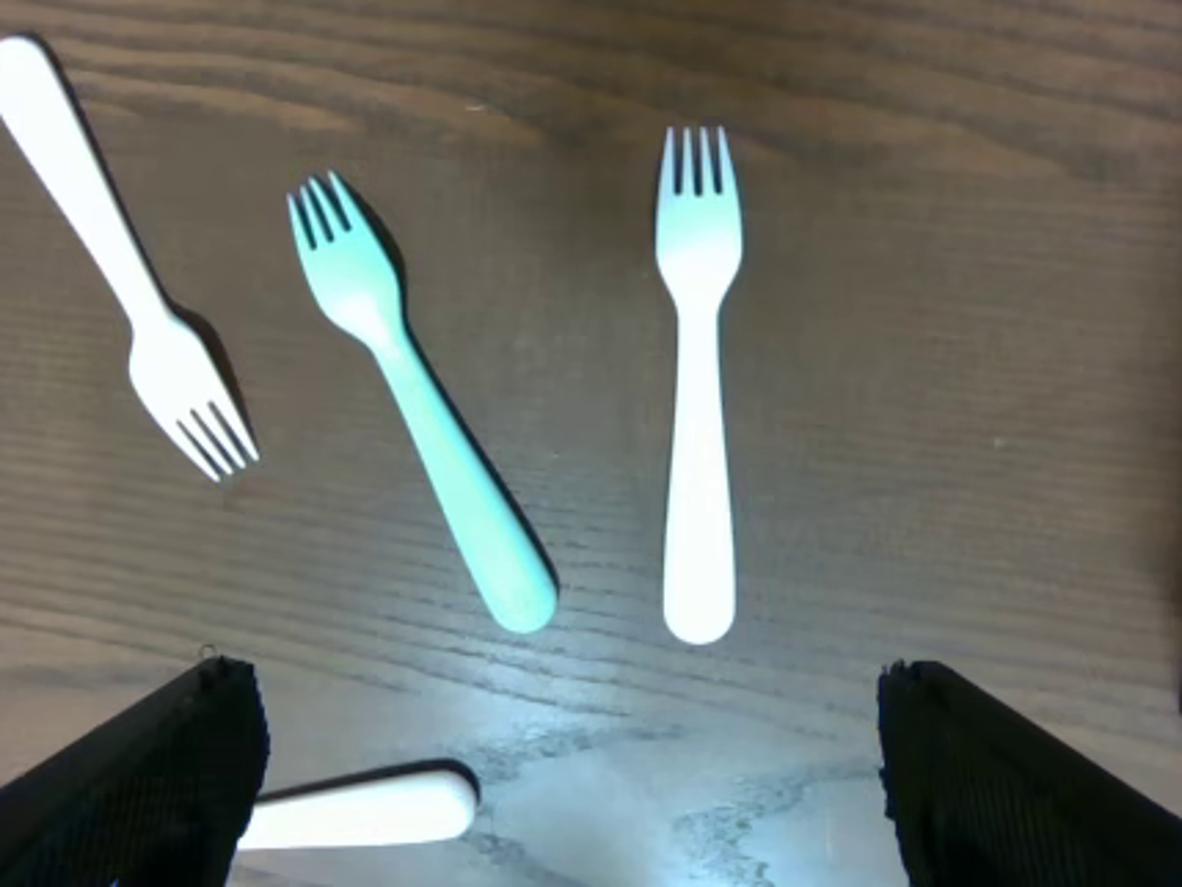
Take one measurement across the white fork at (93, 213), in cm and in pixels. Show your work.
Physical size ~ 15.9 cm
Edges: (6, 38), (223, 472)
Size in the image = sqrt((223 - 6)**2 + (472 - 38)**2) = 485 px
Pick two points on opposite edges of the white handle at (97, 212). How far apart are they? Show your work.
Physical size ~ 10.2 cm
Edges: (0, 43), (155, 313)
Size in the image = sqrt((155 - 0)**2 + (313 - 43)**2) = 311 px
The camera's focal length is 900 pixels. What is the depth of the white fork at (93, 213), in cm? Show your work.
Distance = focal length * physical size / size in the image = 900 * 15.9 / 485 = 29.5 cm
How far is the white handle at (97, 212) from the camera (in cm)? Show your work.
Distance = focal length * physical size / size in the image = 900 * 10.2 / 311 = 29.5 cm
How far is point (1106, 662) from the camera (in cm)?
27.6
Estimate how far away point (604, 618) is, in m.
0.29
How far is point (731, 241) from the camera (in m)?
0.27
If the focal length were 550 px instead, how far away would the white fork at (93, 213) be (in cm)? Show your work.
Distance = focal length * physical size / size in the image = 550 * 15.9 / 485 = 18.0 cm
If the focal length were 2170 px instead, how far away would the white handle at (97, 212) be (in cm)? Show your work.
Distance = focal length * physical size / size in the image = 2170 * 10.2 / 311 = 71.2 cm
